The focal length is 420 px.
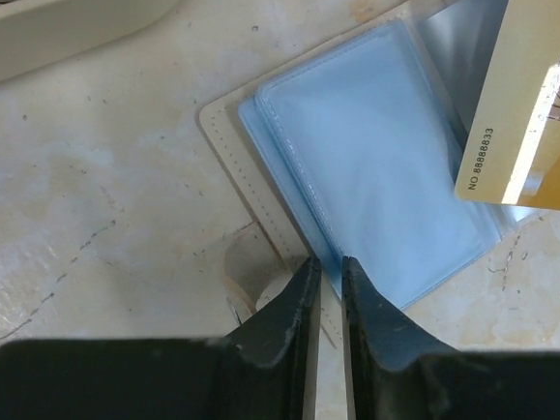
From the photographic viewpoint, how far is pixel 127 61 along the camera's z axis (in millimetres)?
139

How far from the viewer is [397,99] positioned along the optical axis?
0.482 ft

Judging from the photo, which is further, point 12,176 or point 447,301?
point 447,301

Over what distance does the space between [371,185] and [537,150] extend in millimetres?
61

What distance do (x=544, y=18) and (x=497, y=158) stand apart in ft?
0.154

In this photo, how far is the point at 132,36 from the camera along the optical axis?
0.455 ft

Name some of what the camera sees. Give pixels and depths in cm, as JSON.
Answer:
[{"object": "stiff gold card", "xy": [550, 107], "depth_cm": 13.1}, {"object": "tray", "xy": [39, 35], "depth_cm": 10.6}]

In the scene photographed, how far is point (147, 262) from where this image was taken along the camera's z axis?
0.475 feet

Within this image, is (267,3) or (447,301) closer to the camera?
(267,3)

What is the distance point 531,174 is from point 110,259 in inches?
5.90

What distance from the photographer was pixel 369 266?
152 mm

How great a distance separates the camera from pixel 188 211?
146 mm

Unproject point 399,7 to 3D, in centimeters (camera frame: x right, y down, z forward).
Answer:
(4.5, -7.7, 15.3)

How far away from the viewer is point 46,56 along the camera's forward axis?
0.399 feet

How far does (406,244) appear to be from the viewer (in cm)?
15.3

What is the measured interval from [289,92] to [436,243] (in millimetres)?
78

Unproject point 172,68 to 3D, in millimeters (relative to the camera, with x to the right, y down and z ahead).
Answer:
(-34, -46, 141)

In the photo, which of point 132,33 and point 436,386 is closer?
point 436,386
